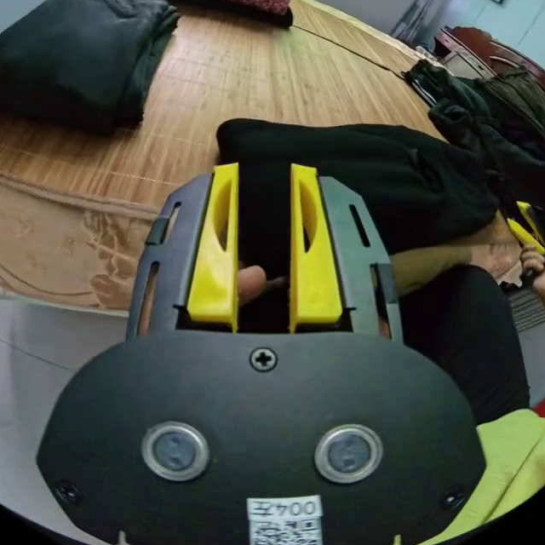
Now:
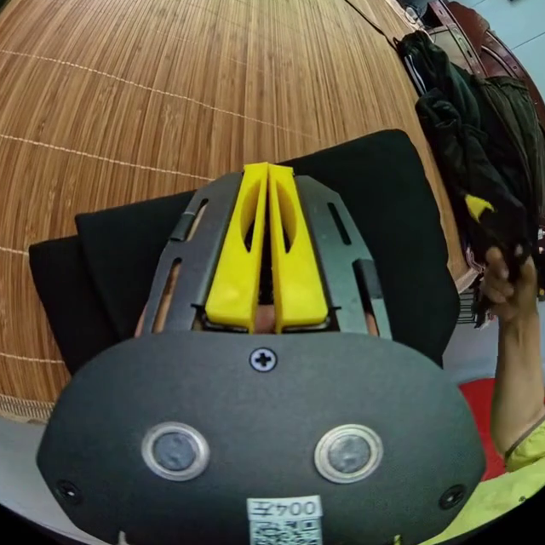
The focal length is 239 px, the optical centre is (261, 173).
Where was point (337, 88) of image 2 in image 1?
[352, 102]
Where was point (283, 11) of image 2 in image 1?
[308, 65]
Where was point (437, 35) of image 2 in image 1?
[448, 62]
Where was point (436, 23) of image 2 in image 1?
[445, 52]
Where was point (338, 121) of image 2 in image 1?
[355, 117]
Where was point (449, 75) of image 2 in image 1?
[452, 85]
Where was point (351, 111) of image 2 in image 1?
[364, 114]
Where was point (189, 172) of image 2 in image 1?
hidden
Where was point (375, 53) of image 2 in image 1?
[383, 83]
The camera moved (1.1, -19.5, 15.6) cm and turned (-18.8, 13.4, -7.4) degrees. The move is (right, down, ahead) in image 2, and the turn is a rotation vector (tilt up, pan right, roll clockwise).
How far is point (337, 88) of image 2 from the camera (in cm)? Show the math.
Same point in image 1: (352, 102)
Lens distortion: too large to triangulate
Depth by eye ≈ 36.1 cm
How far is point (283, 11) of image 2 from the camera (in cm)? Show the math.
Same point in image 1: (308, 65)
Lens distortion: too large to triangulate
Depth by eye ≈ 34.9 cm
